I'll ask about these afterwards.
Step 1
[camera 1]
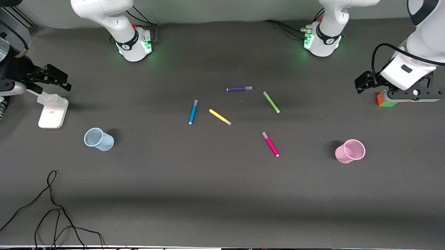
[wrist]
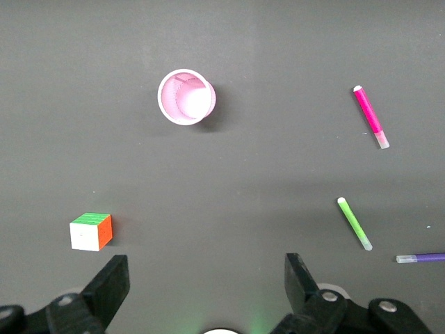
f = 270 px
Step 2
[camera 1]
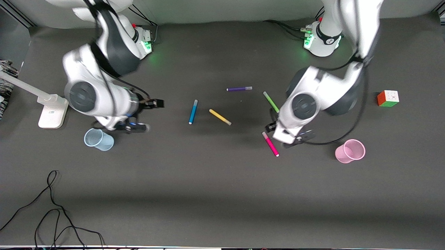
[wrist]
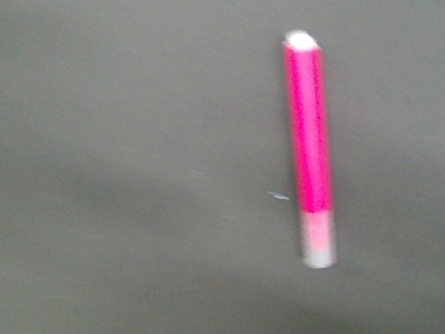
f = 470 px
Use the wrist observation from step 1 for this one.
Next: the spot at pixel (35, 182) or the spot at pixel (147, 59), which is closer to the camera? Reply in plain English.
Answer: Closer: the spot at pixel (147, 59)
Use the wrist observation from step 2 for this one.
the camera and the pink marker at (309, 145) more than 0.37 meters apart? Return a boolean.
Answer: false
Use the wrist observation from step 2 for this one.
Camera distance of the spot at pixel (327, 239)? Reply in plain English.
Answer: Close to 0.275 meters.
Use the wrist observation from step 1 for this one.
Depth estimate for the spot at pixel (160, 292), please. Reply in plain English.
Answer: The camera is 0.645 meters from the spot at pixel (160, 292).
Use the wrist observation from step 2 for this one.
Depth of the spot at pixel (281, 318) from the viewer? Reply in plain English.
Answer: That's 0.297 meters.
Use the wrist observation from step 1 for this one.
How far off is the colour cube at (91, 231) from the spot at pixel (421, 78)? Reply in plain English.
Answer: ~0.712 meters
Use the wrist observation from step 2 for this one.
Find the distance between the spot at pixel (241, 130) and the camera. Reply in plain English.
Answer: It's about 0.269 meters away.
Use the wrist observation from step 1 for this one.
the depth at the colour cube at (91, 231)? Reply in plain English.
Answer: The colour cube at (91, 231) sits about 0.565 meters away.
